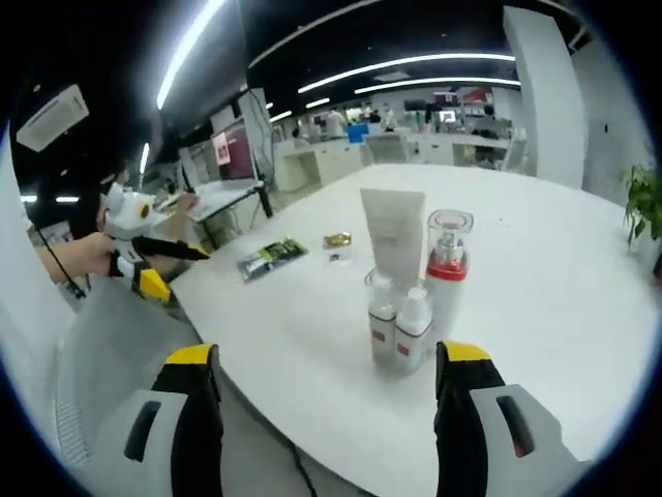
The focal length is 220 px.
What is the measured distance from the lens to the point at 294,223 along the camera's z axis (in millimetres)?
670

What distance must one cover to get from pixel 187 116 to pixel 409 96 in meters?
5.09

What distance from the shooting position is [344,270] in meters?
0.41

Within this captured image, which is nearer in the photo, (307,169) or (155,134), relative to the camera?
(155,134)

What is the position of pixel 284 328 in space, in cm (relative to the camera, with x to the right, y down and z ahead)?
(-6.5, 12.1, 31.7)

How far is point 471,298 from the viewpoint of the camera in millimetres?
274

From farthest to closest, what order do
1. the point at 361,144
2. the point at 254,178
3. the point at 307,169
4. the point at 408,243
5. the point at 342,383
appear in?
the point at 307,169, the point at 361,144, the point at 254,178, the point at 342,383, the point at 408,243

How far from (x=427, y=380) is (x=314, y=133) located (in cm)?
527.7

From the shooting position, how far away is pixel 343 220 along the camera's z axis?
0.61 meters

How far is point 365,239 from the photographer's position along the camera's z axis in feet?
1.61

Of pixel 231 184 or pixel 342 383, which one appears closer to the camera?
pixel 342 383

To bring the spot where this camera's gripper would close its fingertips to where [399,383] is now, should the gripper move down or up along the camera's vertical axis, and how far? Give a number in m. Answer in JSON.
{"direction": "down", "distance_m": 0.095}

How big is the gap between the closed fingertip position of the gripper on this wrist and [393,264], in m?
0.10

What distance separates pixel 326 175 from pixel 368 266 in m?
2.85

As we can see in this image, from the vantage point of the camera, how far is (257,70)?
309.5 cm

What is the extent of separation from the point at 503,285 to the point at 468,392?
1.063 ft

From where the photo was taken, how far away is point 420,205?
0.537 ft

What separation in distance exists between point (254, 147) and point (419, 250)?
65.8cm

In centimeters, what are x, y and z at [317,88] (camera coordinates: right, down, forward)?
(-25.4, -395.0, 433.1)

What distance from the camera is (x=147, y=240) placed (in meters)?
0.26

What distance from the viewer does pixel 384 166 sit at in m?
1.11

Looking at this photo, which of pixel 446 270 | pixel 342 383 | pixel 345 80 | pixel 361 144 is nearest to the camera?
pixel 446 270

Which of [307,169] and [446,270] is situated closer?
[446,270]

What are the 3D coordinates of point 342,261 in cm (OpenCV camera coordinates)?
(3.1, 2.4, 43.9)

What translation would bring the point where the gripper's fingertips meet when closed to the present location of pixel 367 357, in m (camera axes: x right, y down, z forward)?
(0.039, 0.078, 0.117)

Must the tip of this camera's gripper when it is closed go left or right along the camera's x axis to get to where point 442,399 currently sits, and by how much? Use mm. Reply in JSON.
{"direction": "right", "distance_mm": 34}

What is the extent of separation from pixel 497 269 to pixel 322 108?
219.77 inches
